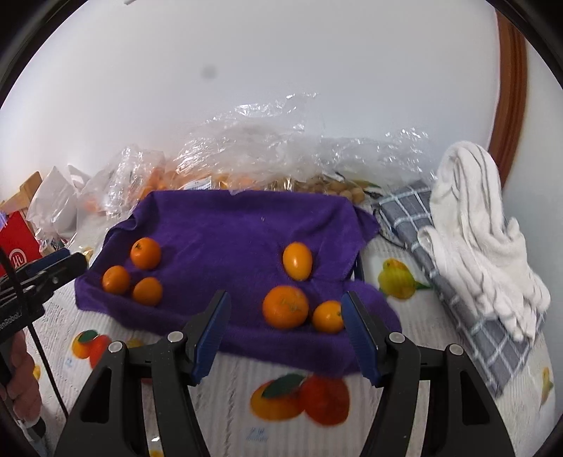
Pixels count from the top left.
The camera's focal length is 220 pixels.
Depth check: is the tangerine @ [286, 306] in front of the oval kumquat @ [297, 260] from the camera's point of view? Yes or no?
Yes.
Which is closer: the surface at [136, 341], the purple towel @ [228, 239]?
surface at [136, 341]
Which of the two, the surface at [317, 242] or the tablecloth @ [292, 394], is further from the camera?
surface at [317, 242]
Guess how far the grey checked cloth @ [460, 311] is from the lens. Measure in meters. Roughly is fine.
0.17
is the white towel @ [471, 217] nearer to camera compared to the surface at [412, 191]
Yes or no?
Yes.
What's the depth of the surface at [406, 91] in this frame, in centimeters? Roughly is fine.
28
